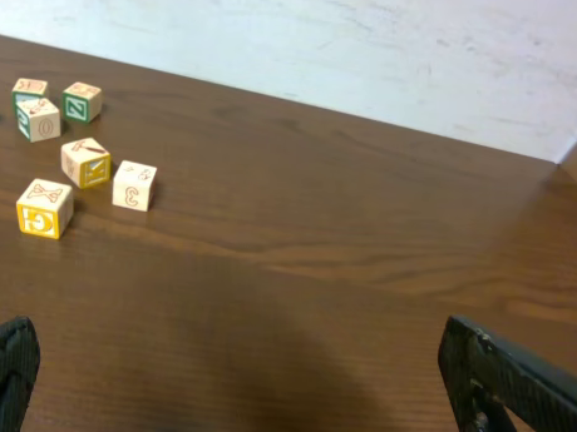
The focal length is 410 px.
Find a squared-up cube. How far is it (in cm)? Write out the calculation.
Location: (44, 205)
Endpoints: (18, 203), (72, 214)
Size in the image = √((72 - 18)² + (214 - 203)²) = 55 px
Physical size ≈ 3.9 cm
Distance = focal length · physical size / size in the image = 410 · 3.9 / 55 = 29.1 cm
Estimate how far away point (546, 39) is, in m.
0.54
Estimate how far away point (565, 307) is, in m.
0.38
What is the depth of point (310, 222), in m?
0.39
